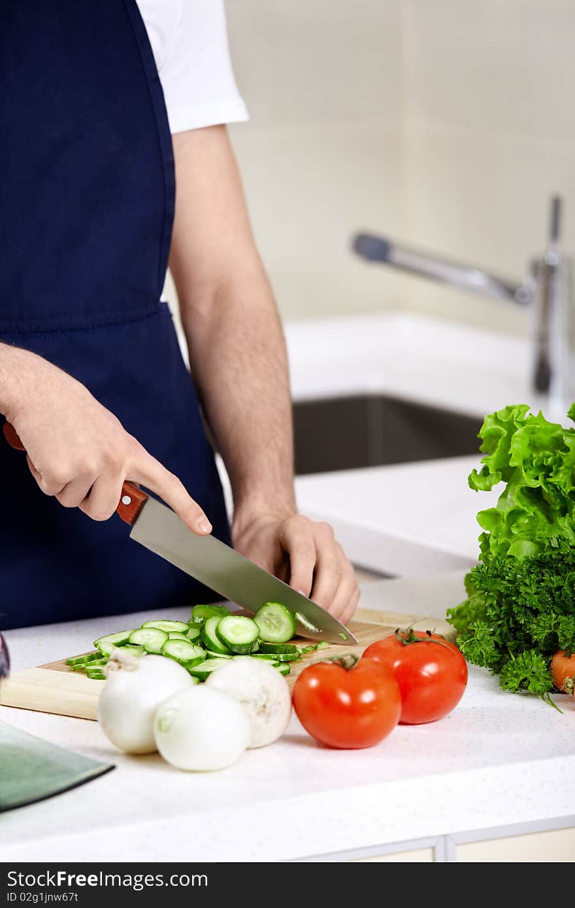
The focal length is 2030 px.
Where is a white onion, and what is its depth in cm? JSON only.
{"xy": [136, 697], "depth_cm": 130.4}
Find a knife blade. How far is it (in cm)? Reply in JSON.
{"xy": [230, 572], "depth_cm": 156.6}
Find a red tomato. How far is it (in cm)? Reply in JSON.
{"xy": [347, 702], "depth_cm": 131.7}
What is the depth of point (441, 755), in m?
1.342
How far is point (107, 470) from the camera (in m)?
1.437
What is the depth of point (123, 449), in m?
1.433
